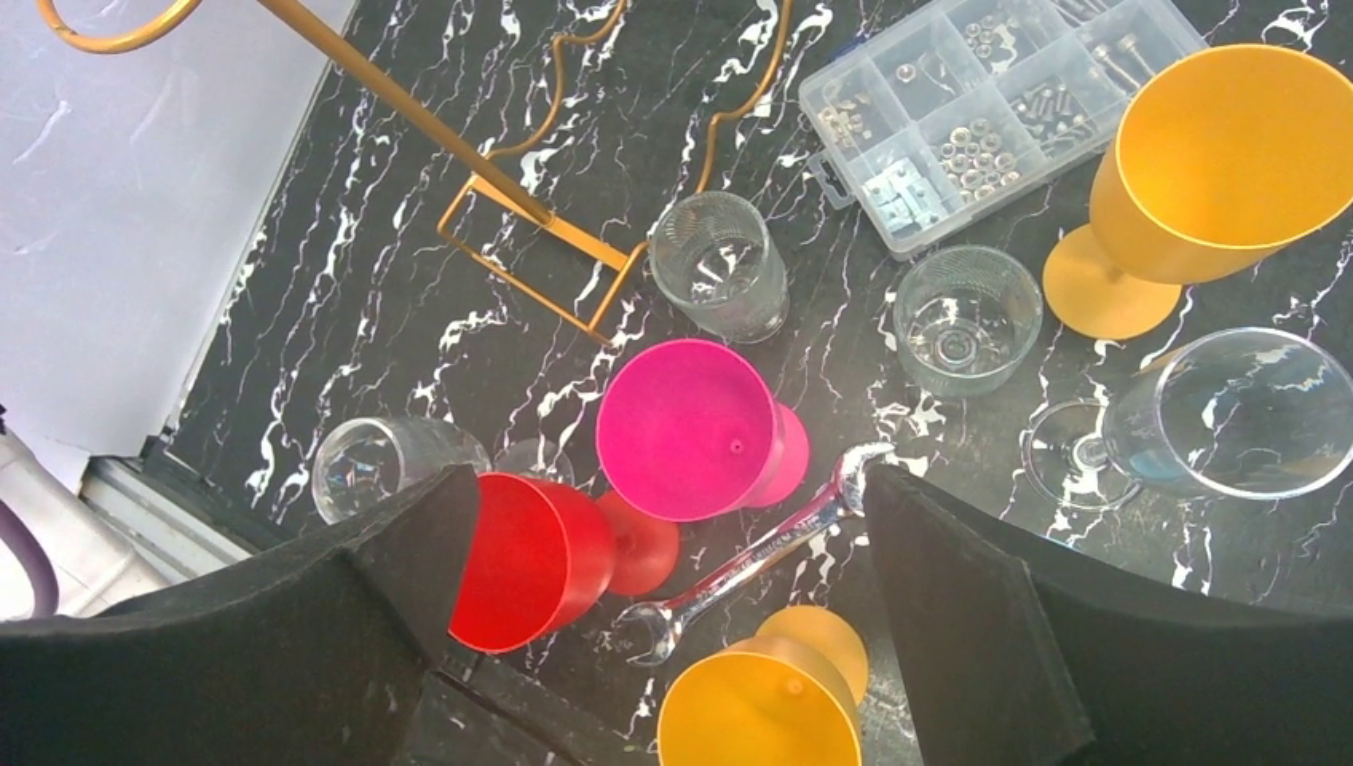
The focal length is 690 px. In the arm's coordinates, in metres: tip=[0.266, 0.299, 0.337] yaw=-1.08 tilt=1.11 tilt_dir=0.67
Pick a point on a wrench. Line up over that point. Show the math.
Wrench: at (768, 551)
Spot straight below the gripper: (831, 515)
Offset right in the image ~ -0.041 m
Offset up in the image ~ -0.022 m
Image right, in the arm's axes = (cos(yaw), sin(yaw)) = (cos(-1.08), sin(-1.08)) = (0.471, -0.882)
Image up, in the arm's axes = (-sin(yaw), cos(yaw)) = (0.882, 0.471)
Move = offset right * image right + offset up * image up = -0.041 * (0.471, -0.882) + (-0.022) * (0.882, 0.471) = (-0.039, 0.026) m
Goal = tip + move = (0.266, 0.299) + (-0.039, 0.026) = (0.227, 0.325) m
Distance to move = sqrt((-0.039)**2 + 0.026**2) = 0.047 m
Lined up to begin with (within 0.02 m)? 0.047 >= 0.02, so no
